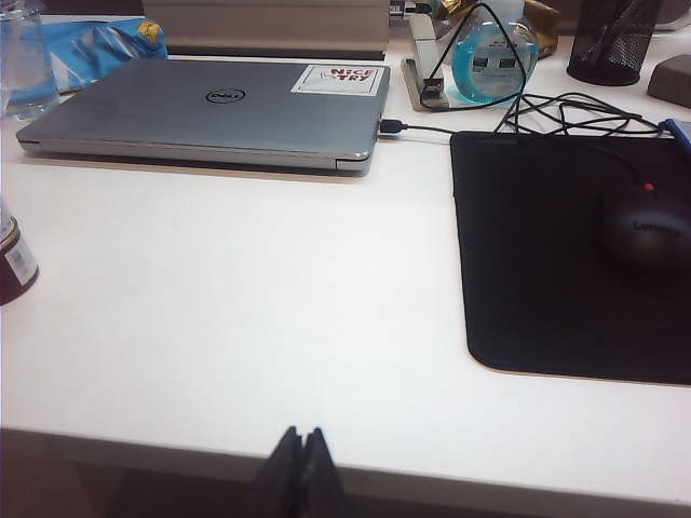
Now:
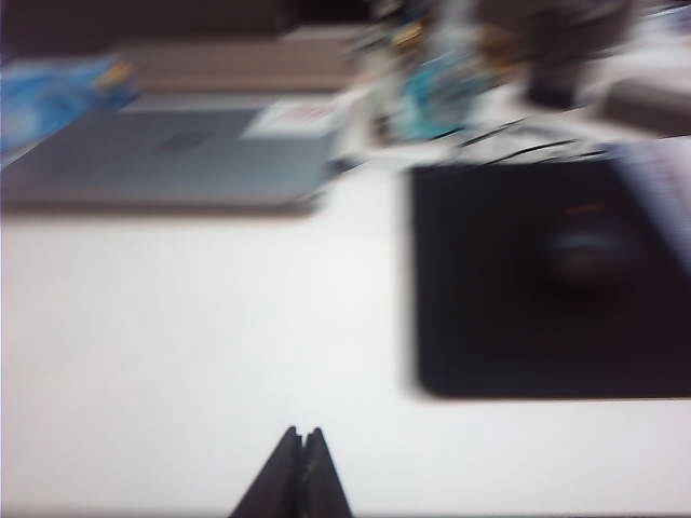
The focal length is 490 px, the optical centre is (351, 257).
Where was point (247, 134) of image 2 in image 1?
[292, 89]
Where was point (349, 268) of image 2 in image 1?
[399, 232]
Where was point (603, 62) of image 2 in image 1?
[653, 38]
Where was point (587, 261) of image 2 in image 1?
[656, 239]
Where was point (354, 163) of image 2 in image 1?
[400, 127]
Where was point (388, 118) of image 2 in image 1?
[435, 83]
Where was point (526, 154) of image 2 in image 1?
[581, 128]
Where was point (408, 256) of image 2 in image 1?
[461, 224]
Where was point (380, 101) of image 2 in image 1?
[426, 66]
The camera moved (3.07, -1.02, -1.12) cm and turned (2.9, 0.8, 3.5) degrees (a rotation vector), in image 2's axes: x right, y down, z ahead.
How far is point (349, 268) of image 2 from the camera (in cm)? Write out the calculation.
In image 1: (399, 232)
Lens distortion: small
Corrected for the turn = (399, 232) rotated by (-2.9, -0.8, -3.5) degrees = (391, 254)
Shift in x = 391 − 349 = 42 px
Pixels from centre = 391 − 351 = 40 px
Depth = (focal length × move right − pixels from centre × move ahead) / shift = (490 × 3.07 − 40 × (-1.12)) / 42 = (1504.3 − (-44.8)) / 42 = 1549.1 / 42 = 36.9 cm
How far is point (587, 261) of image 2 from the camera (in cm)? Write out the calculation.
In image 1: (656, 239)
Lens distortion: small
Corrected for the turn = (656, 239) rotated by (-2.9, -0.8, -3.5) degrees = (645, 246)
Shift in x = 645 − 587 = 58 px
Pixels from centre = 645 − 351 = 294 px
Depth = (focal length × move right − pixels from centre × move ahead) / shift = (490 × 3.07 − 294 × (-1.12)) / 58 = (1504.3 − (-329.28)) / 58 = 1833.58 / 58 = 31.6 cm
